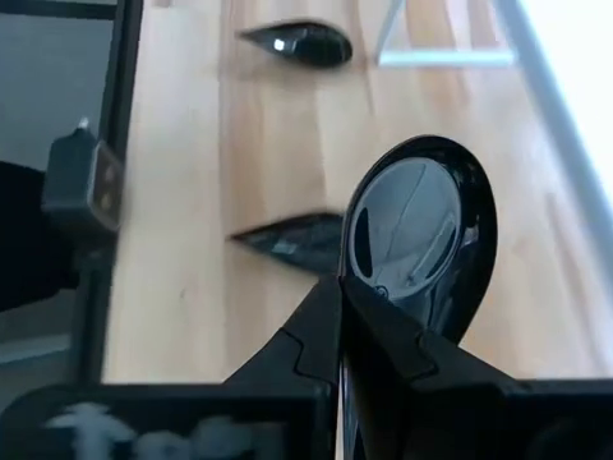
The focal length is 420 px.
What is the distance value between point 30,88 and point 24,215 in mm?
951

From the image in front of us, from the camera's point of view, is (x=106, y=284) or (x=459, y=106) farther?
(x=459, y=106)

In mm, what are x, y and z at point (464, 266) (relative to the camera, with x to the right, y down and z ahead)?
(46, 11, 121)

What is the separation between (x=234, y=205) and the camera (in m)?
0.285

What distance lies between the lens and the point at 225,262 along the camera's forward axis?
26.9cm

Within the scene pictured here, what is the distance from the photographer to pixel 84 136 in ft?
0.766

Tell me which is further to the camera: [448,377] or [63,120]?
[63,120]

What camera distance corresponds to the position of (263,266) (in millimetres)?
271

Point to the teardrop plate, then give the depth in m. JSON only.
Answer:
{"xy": [422, 237], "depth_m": 0.116}

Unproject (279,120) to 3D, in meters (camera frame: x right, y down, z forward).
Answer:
(-0.021, -0.082, 0.315)

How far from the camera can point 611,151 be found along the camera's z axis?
348 millimetres

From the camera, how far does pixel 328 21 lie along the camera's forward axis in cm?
36.0

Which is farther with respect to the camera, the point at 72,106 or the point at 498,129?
the point at 72,106

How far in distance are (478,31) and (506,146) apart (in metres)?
0.123

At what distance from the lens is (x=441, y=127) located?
0.334 meters

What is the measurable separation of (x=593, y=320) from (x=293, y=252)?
21.9 cm

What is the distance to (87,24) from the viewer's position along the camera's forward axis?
50.95 inches

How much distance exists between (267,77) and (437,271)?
25.8 centimetres
